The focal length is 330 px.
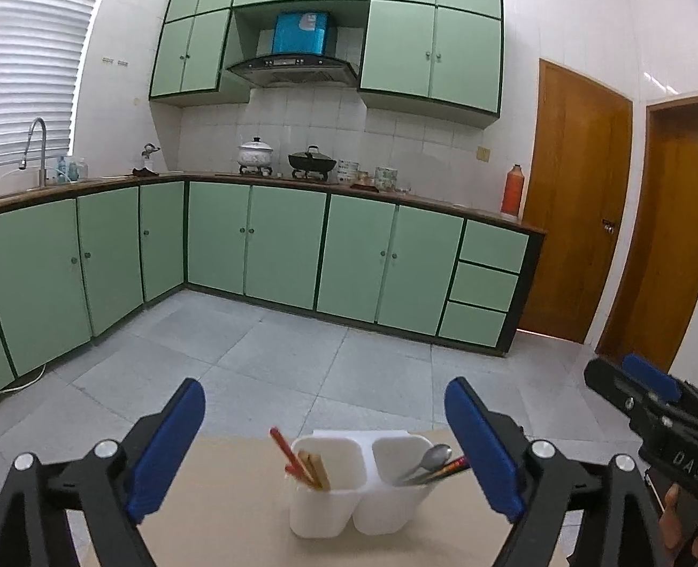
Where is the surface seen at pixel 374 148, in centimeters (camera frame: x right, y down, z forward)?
(18.6, -92.6, 212.5)

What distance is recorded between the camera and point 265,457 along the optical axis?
40.2cm

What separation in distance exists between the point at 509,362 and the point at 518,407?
0.47 m

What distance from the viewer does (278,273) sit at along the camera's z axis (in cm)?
193.5

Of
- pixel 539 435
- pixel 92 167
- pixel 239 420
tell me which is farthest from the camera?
pixel 92 167

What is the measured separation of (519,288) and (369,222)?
0.91 m

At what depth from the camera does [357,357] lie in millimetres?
1650

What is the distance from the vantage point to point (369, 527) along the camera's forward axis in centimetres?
30.3

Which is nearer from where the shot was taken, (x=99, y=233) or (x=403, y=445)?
(x=403, y=445)

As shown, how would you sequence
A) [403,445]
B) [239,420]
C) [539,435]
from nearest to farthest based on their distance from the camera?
1. [403,445]
2. [239,420]
3. [539,435]

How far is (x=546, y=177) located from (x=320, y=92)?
170.2 cm

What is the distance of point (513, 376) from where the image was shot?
65.10 inches

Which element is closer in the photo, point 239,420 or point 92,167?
point 239,420

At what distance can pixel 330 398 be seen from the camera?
51.23 inches

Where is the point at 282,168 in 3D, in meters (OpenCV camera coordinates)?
(-0.478, -0.844, 2.275)

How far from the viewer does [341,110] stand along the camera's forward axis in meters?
2.08

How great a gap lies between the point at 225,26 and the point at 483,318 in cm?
246.4

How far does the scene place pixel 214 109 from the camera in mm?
2216

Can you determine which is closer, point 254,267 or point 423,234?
point 423,234

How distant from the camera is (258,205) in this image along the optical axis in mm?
1826

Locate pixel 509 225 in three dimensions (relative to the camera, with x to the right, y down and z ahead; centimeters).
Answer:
(85.7, -31.2, 158.9)

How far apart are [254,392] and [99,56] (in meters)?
2.22

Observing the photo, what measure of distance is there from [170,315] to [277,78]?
170.2cm
